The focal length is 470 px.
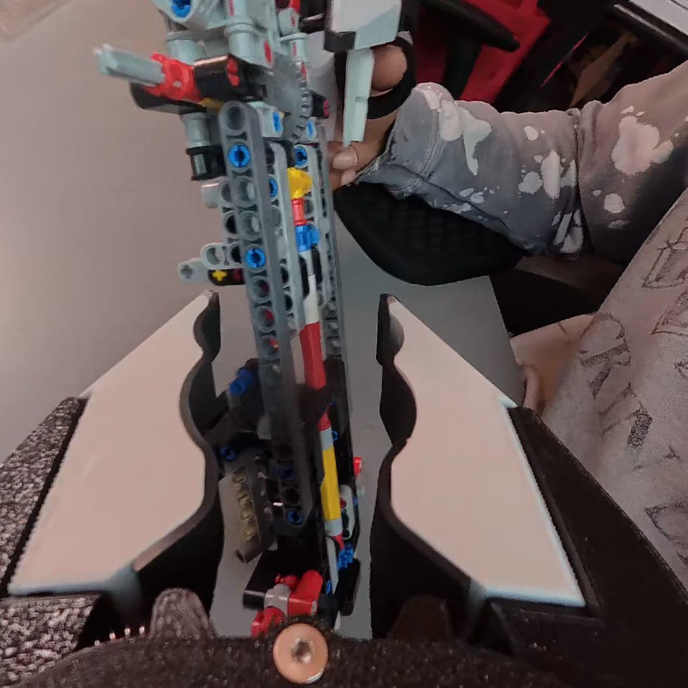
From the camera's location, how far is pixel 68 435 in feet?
0.26

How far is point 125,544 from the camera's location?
6.4cm

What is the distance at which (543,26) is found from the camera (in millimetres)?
938

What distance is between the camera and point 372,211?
380mm

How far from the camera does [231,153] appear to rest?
0.11m

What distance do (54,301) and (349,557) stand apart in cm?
20.3

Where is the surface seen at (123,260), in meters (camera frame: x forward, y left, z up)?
(0.278, 0.136, 0.051)

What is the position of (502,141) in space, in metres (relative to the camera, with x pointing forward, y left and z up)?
(0.382, -0.120, 0.157)

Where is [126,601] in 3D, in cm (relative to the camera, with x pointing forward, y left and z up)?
(6.0, 2.9, -3.4)

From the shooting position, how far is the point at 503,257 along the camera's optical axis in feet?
1.39

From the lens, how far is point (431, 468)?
81 millimetres

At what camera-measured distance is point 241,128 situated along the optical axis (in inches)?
4.17

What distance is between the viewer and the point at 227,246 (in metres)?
0.12
